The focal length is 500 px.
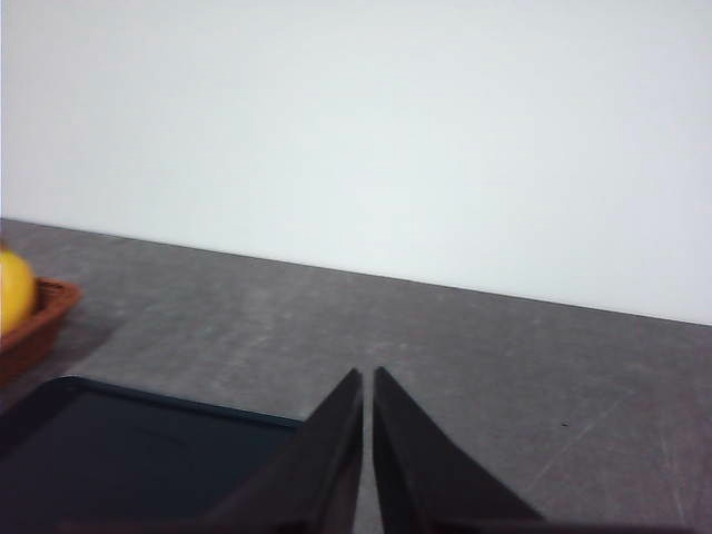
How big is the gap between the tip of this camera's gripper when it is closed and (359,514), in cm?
30.1

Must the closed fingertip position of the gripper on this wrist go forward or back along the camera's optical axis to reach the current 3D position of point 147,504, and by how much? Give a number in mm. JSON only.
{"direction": "forward", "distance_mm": 246}

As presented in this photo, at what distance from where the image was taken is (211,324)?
1.995ft

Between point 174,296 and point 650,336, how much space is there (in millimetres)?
635

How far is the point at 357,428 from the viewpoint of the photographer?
0.103 metres

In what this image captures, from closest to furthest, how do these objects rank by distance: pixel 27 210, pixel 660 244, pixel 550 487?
pixel 550 487, pixel 660 244, pixel 27 210

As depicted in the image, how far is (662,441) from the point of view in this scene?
48.5cm

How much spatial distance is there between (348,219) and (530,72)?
31.1 cm

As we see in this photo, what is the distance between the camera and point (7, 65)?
745 mm

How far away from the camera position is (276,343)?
1.917 ft

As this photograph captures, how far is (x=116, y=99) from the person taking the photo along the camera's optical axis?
73.6 cm

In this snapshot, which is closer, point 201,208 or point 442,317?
point 442,317

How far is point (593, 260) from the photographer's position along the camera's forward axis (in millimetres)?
708

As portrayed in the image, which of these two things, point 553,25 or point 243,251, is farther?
point 243,251

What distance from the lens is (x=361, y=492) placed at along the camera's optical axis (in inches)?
15.71

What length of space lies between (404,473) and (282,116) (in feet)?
2.239

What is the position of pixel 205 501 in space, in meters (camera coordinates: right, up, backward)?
(-0.119, -0.176, -0.376)

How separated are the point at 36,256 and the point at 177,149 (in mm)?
257

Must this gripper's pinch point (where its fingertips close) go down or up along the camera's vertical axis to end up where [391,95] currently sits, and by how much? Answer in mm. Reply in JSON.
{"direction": "up", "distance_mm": 257}

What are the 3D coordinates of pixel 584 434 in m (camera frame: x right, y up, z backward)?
(0.211, -0.162, -0.484)

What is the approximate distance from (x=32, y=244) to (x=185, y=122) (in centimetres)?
30.6

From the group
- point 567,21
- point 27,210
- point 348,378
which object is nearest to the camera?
point 348,378

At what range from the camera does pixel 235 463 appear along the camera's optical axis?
412 millimetres

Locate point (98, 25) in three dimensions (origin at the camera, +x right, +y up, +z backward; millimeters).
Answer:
(-370, 335, -699)

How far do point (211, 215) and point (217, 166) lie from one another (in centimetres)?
7.9

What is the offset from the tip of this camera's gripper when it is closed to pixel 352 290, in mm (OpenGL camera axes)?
(-20, -7, -599)

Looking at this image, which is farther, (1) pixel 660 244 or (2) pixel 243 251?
(2) pixel 243 251
